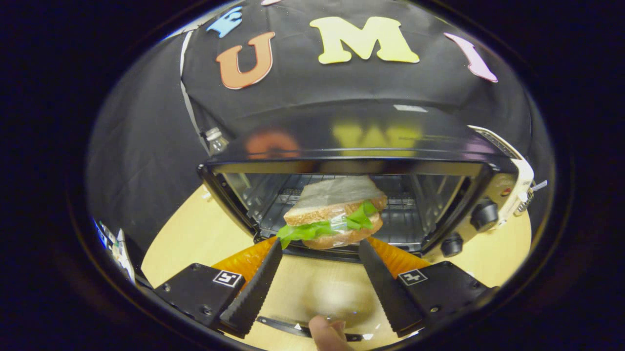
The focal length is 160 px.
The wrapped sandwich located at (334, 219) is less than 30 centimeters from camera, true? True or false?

true

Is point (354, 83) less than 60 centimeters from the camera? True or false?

true

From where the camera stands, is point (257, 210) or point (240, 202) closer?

point (240, 202)

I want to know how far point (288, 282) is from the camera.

19.5 centimeters

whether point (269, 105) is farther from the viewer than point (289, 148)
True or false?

true

